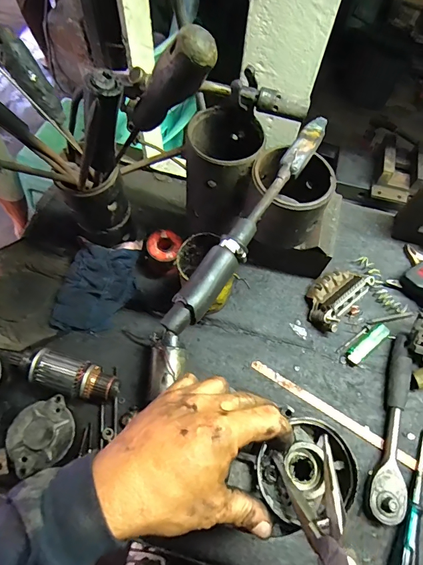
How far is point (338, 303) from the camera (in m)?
0.548
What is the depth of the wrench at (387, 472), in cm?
49.4
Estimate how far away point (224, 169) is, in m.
0.416
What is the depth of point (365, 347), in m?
0.540
